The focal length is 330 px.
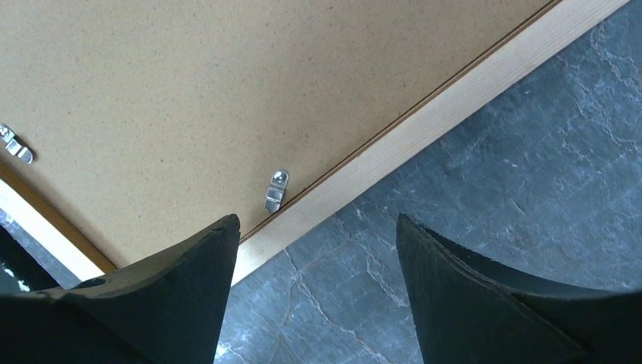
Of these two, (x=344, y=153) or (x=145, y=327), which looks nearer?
(x=145, y=327)

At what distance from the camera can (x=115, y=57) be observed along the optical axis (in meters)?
0.15

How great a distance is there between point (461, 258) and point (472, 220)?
84 millimetres

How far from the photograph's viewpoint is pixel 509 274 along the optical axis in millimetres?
80

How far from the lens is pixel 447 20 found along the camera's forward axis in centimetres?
13.3

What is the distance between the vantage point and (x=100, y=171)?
170mm

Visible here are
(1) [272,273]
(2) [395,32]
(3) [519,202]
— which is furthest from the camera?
(1) [272,273]

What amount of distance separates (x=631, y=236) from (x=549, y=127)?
0.07 m

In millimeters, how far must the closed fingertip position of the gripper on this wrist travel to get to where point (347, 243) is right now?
37

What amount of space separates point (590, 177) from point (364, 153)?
0.11 meters

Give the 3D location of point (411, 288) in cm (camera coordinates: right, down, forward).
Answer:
(3.5, 4.0, 12.5)

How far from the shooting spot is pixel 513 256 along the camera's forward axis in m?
0.17

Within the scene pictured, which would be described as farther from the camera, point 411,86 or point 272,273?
point 272,273

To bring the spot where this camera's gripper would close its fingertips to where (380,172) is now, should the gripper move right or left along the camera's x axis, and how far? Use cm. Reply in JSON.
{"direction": "right", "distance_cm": 2.9}

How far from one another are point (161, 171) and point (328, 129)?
8.8 centimetres

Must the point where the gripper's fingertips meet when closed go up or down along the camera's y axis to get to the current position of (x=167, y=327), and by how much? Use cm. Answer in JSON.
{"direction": "down", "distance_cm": 1.9}

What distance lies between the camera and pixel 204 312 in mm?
105

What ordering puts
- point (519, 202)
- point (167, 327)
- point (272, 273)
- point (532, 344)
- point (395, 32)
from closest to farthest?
point (532, 344), point (167, 327), point (395, 32), point (519, 202), point (272, 273)

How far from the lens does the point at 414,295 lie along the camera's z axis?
12.1 centimetres

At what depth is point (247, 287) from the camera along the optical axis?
19.4 centimetres

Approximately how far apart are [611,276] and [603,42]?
0.12 metres

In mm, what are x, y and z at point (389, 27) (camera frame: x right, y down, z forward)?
(29, -65, 136)

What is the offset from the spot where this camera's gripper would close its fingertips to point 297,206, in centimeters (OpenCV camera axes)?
(-0.9, -0.6, 1.1)

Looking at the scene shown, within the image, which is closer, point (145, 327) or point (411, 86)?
point (145, 327)

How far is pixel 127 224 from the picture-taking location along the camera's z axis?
0.589ft

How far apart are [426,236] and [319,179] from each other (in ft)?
0.21

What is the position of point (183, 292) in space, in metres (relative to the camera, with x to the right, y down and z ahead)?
(-0.037, 0.030, 0.090)
